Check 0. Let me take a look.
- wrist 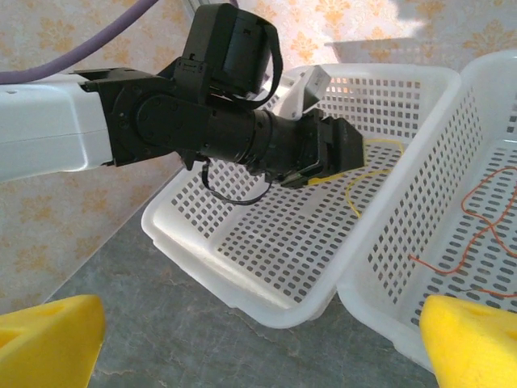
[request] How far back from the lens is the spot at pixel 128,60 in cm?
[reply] Around 57.6 cm
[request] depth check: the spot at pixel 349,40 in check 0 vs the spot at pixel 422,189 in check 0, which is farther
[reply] The spot at pixel 349,40 in check 0
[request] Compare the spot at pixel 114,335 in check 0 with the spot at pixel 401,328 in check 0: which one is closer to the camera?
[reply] The spot at pixel 401,328 in check 0
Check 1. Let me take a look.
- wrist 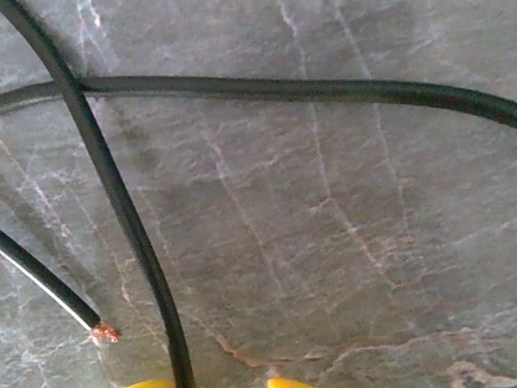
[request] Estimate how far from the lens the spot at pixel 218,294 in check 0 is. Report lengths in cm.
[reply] Around 27.6 cm
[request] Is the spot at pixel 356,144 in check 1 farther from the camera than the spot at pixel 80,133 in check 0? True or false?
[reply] False
